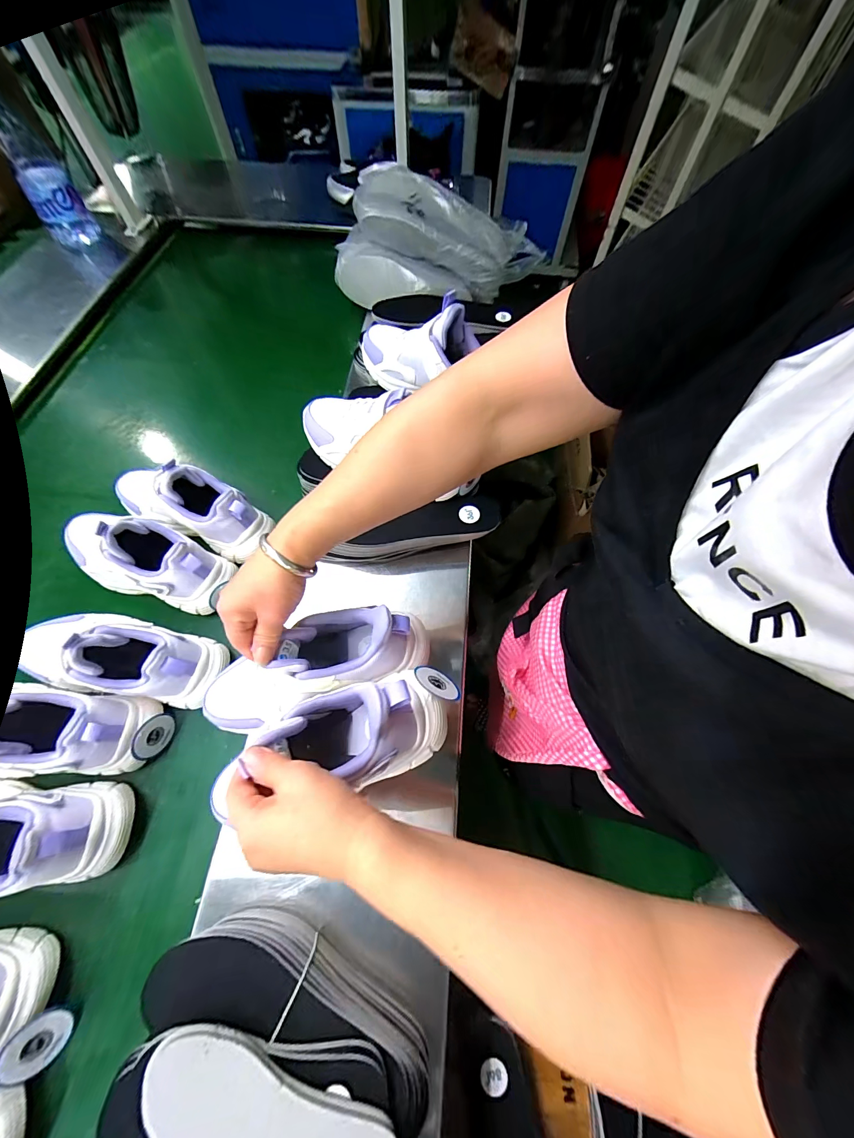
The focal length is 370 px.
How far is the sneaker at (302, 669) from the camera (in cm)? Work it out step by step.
Edges: (202, 705), (419, 620)
Actual size across the line of sight ≈ 23.0 cm
Size in pixels = √((419 − 202)² + (705 − 620)²) = 233 px
Depth = focal length × actual size / size in pixels = 370 × 23.0 / 233 = 36.5 cm
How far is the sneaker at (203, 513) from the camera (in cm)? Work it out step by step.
Edges: (123, 474), (260, 540)
Actual size across the line of sight ≈ 20.4 cm
Size in pixels = √((260 − 123)² + (540 − 474)²) = 152 px
Depth = focal length × actual size / size in pixels = 370 × 20.4 / 152 = 49.7 cm
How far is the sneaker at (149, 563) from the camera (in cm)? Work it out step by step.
Edges: (64, 527), (233, 575)
Actual size across the line of sight ≈ 22.0 cm
Size in pixels = √((233 − 64)² + (575 − 527)²) = 176 px
Depth = focal length × actual size / size in pixels = 370 × 22.0 / 176 = 46.2 cm
